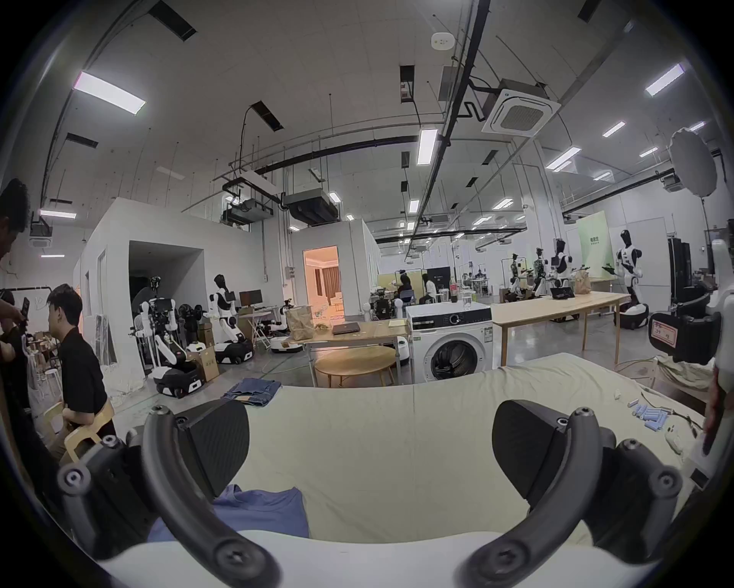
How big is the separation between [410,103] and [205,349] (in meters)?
6.290

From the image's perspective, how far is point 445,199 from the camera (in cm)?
818.4

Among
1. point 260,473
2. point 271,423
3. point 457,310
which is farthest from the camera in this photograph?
point 457,310

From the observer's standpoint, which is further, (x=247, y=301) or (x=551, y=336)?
(x=247, y=301)

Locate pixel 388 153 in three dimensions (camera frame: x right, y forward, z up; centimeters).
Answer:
(67.8, 592.6, 444.2)

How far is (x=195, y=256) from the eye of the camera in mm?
3945

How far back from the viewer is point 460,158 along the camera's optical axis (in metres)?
6.145

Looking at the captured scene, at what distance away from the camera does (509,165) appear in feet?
17.154

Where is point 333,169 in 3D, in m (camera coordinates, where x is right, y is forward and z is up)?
(-1.140, 6.499, 4.229)

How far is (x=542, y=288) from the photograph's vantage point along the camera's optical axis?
409.4 cm

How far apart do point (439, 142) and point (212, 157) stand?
5.848 metres

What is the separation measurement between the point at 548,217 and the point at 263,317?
8050 millimetres

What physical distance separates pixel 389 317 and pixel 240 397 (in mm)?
2131

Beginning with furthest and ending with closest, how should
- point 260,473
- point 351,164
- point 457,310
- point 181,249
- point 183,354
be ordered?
point 351,164, point 181,249, point 183,354, point 457,310, point 260,473

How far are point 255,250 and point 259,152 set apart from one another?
110.47 inches

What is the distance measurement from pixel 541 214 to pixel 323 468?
23.820 ft

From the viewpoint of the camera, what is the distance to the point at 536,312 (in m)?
1.341

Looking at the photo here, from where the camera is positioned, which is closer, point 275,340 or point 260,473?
point 260,473

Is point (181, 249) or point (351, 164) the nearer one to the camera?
point (181, 249)

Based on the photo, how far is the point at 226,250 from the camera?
182.09 inches

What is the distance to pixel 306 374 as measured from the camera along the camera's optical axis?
8.684 feet

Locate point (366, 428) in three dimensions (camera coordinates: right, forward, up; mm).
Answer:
(-2, 690, -479)

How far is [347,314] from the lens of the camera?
6456 mm
